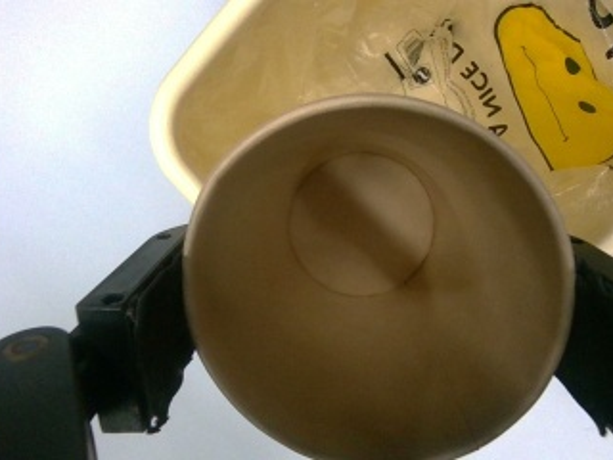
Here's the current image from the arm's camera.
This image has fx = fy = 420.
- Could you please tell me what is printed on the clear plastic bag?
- A yellow smiley face and black lettering
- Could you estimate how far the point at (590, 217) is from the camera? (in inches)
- 6.2 inches
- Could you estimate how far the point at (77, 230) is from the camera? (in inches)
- 11.8 inches
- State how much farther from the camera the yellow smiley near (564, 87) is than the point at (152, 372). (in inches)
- 4.7 inches
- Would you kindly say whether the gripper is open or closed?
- The gripper is open wide, with its jaws on either side of a cup.
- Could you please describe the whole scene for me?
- A robot gripper with black jaws is around an empty paper cup, seen from above so that its inside is visible. Behind the cup is a cream-coloured bin lined with a clear plastic bag that has a yellow smiley face and black lettering on it. The surface around the bin is a plain pale blue-white.
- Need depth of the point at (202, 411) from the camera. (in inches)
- 12.3 inches
